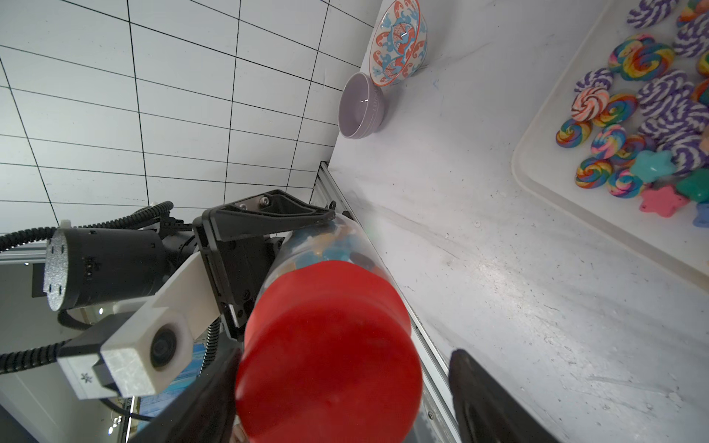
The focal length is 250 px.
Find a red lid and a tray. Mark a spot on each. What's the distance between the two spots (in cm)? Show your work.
Red lid: at (329, 346), depth ≈ 7.5 cm
Tray: at (523, 168), depth ≈ 28.1 cm
Gap in the image plane ≈ 22.7 cm
Depth gap = 28.1 - 7.5 = 20.6 cm
Distance = √(gap in the image plane² + depth gap²) = √(22.7² + 20.6²) = 30.7 cm
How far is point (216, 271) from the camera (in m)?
0.18
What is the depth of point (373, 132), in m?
0.51
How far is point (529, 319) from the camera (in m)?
0.28
